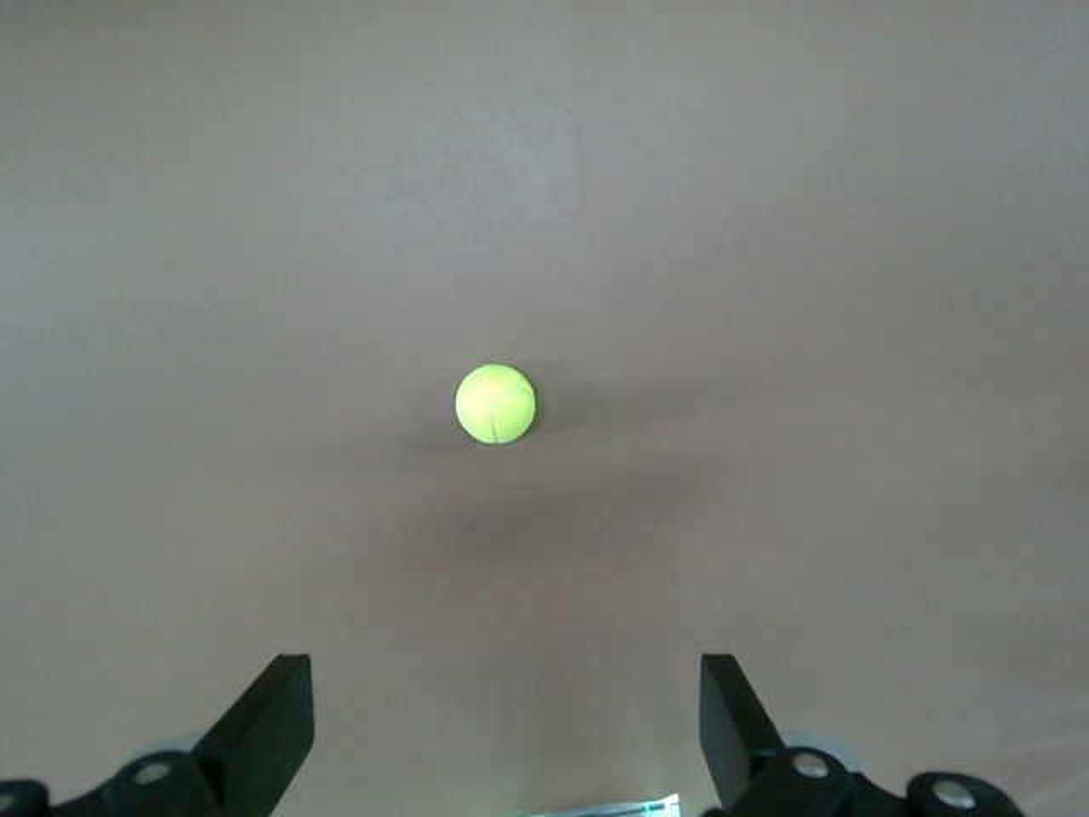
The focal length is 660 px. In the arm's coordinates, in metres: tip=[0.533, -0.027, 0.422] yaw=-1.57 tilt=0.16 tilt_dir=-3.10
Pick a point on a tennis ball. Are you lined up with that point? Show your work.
Tennis ball: at (497, 400)
Spot straight below the gripper: (533, 365)
Gap right in the picture ≈ -0.028 m
Gap up in the picture ≈ -0.017 m
Picture right, in the arm's axes = (cos(yaw), sin(yaw)) = (cos(-1.57), sin(-1.57)) = (0.001, -1.000)
Picture up, in the arm's axes = (-sin(yaw), cos(yaw)) = (1.000, 0.001)
Move = gap right × picture right + gap up × picture up = -0.028 × (0.001, -1.000) + (-0.017) × (1.000, 0.001) = (-0.017, 0.028) m
New position = tip + move = (0.533, -0.027) + (-0.017, 0.028) = (0.516, 0.001) m
Distance to move = √((-0.017)² + 0.028²) = 0.033 m
Lined up (within 0.02 m)? 0.033 ≥ 0.02, so no
